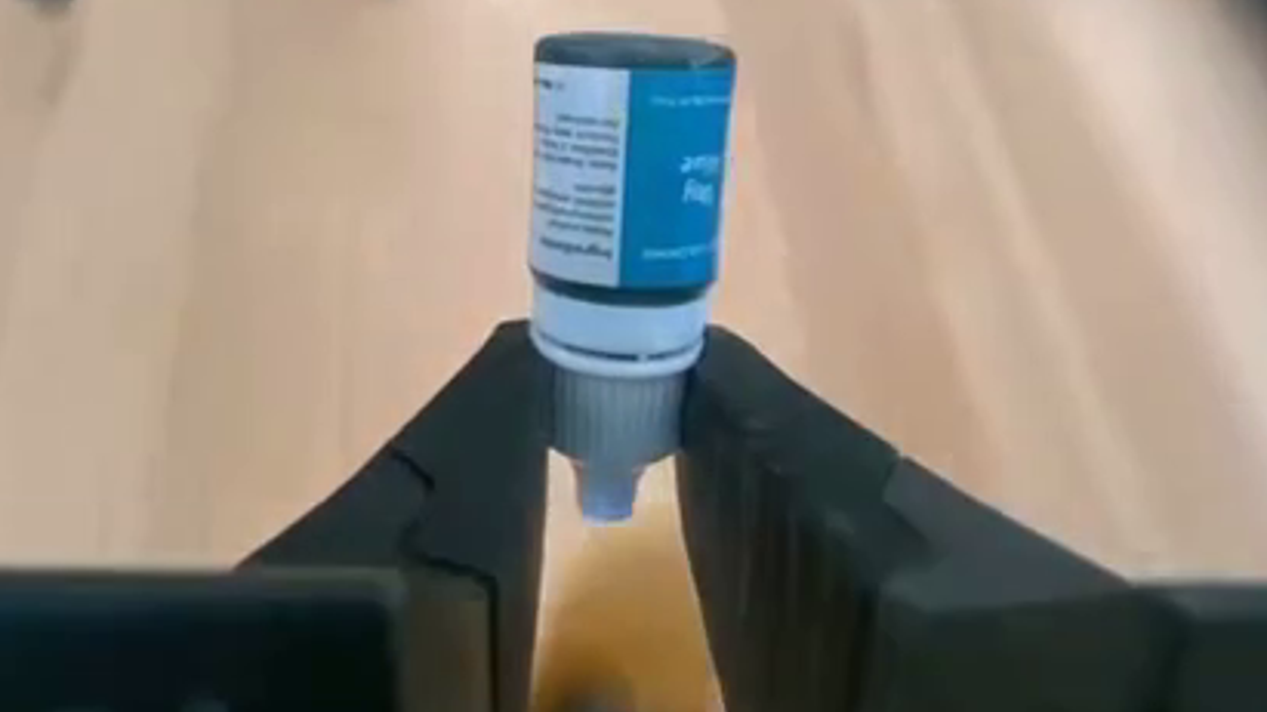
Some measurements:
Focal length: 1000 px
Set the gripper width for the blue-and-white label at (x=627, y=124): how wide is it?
1.8 cm

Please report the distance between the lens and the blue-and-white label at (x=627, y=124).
9.3 cm

